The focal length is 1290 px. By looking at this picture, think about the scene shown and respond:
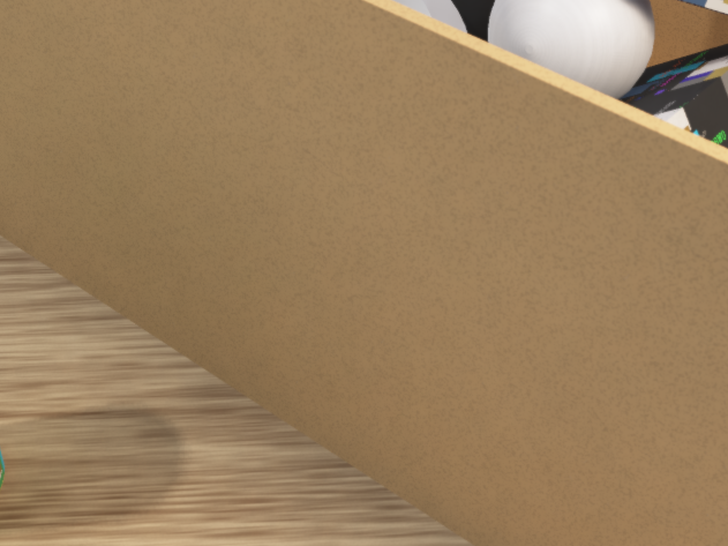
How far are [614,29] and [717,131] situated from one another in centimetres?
5.6

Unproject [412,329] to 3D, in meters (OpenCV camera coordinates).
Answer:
(0.017, 0.020, 0.449)

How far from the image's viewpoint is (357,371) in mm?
486

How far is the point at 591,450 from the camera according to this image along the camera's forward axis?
0.422 meters

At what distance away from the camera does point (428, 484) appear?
0.498 meters

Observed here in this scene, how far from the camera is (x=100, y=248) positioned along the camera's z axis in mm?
564

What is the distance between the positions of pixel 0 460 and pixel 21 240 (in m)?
0.137

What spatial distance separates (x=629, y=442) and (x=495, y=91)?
12.4cm

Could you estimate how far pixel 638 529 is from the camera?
42.9cm

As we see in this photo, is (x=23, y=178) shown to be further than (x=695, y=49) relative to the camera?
No

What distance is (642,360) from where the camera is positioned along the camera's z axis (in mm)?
383

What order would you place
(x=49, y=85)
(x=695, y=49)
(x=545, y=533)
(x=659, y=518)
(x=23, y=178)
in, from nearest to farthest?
(x=659, y=518)
(x=545, y=533)
(x=49, y=85)
(x=23, y=178)
(x=695, y=49)

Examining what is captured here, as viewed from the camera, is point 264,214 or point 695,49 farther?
point 695,49

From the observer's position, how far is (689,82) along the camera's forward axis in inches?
20.21

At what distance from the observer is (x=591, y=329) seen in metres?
0.390

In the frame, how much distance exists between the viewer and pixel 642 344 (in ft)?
1.245

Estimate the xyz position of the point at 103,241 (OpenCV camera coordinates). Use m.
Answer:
(-0.113, -0.014, 0.559)

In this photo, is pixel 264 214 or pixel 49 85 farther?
pixel 49 85

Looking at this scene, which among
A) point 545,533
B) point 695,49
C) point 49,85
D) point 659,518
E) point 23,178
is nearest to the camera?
point 659,518

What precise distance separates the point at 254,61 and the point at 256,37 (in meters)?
0.010

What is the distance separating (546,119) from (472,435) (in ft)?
0.481

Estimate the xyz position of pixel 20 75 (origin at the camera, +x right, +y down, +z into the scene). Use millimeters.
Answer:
(-140, -81, 526)

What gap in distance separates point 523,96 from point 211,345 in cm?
23.5
